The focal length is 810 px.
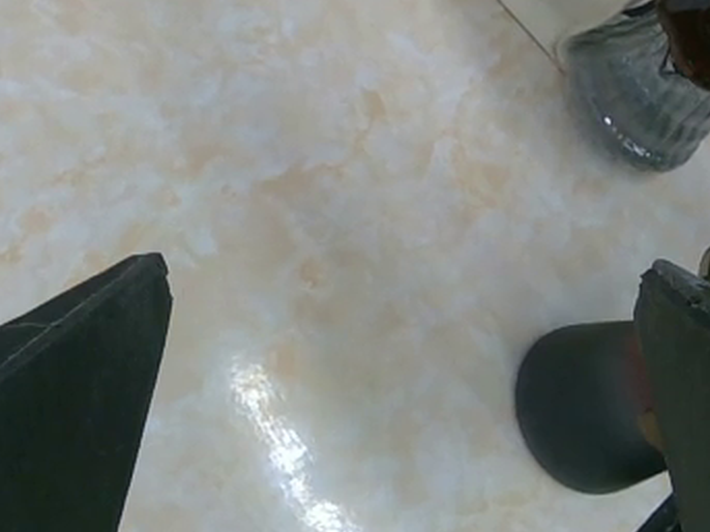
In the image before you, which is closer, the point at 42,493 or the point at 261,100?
the point at 42,493

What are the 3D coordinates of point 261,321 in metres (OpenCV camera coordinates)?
(-0.044, 0.026, 0.394)

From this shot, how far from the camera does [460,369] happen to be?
432 mm

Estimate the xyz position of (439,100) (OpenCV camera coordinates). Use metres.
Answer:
(0.052, -0.101, 0.482)

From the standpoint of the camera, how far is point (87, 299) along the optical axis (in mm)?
122

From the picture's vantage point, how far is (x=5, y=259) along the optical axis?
0.35 m

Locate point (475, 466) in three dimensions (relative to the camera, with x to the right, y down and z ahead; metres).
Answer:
(0.061, 0.100, 0.418)

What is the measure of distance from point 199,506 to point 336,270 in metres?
0.13

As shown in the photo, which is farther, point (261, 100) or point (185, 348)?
point (261, 100)

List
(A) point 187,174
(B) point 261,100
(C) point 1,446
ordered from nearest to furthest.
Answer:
(C) point 1,446
(A) point 187,174
(B) point 261,100

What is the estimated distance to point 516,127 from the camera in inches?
19.77

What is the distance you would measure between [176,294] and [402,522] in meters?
0.15

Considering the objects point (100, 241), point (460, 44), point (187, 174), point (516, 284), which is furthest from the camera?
point (460, 44)

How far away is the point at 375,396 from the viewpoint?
16.02 inches

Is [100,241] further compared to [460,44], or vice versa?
[460,44]

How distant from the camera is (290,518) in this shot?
0.37m

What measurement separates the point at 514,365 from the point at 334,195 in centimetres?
13.5

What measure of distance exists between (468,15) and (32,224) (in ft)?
0.99

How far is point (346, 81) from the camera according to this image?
45.8 cm

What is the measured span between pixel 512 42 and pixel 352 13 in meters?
0.12

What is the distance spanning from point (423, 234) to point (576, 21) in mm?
189

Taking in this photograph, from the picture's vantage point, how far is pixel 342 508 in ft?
1.26

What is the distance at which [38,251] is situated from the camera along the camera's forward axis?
361mm
